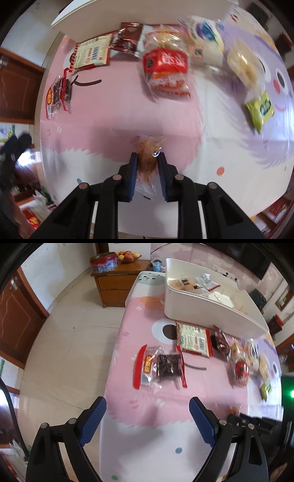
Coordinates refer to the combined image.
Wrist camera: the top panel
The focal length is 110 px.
- How far is the surface at (62, 70) away from the brown snack packet at (148, 156) (mm)?
- Approximately 213 mm.
- How far is the surface at (54, 123) away from the surface at (77, 52) (mm)?
- Approximately 127 mm.
- How far is the surface at (190, 102) away from the surface at (170, 130) (mm)?
- Approximately 38 mm.
- How far is the surface at (102, 70) away from the surface at (211, 146) (mm)?
- Approximately 168 mm.
- the camera and the surface at (211, 146) more than 60 mm apart? (yes/no)
- Yes.
- From this vantage point, how far off is the brown snack packet at (148, 156) (mm)?
- Approximately 104 mm.
- Depth to the surface at (102, 70), please. Answer in mm.
- Approximately 132 mm.
- distance camera the surface at (190, 102)
Answer in mm.
- Approximately 114 mm.
